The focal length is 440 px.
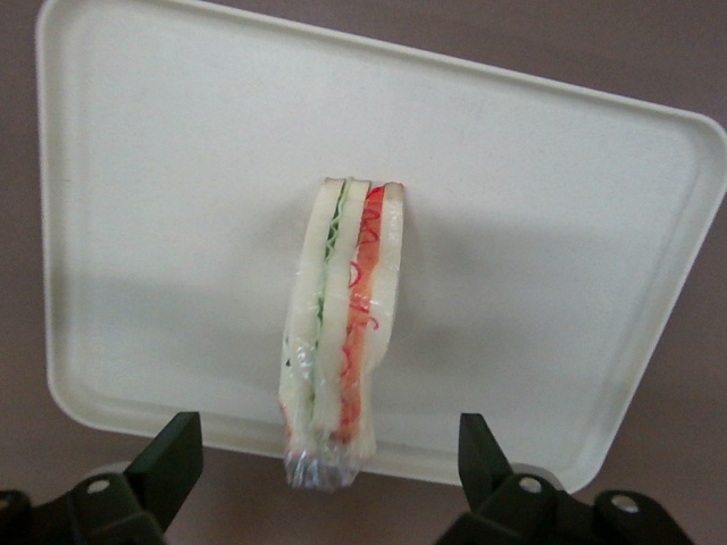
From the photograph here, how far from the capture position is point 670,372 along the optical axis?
297 mm

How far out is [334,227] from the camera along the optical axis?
0.722ft

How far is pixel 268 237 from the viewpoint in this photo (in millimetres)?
267

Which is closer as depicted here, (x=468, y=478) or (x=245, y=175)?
(x=468, y=478)

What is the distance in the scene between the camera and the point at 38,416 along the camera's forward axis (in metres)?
0.307

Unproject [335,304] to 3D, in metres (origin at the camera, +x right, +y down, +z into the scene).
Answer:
(-0.014, 0.012, 0.200)

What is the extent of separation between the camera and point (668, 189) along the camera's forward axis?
0.258m

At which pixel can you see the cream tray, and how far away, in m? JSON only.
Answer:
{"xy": [170, 204], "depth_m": 0.260}

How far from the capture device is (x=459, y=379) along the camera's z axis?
11.74 inches

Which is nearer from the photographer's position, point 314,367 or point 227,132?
point 314,367

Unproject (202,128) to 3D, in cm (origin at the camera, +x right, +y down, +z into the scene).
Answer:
(-9.2, -8.4, 24.7)

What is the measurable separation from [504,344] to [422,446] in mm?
96

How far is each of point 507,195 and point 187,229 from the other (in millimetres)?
192

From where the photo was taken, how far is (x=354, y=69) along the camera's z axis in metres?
0.238

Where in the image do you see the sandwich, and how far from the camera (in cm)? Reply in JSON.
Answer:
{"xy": [342, 330], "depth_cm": 19.9}

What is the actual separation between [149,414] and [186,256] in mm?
121

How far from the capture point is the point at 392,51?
23.5cm

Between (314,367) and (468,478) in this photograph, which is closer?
(468,478)

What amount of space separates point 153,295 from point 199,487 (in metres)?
0.154
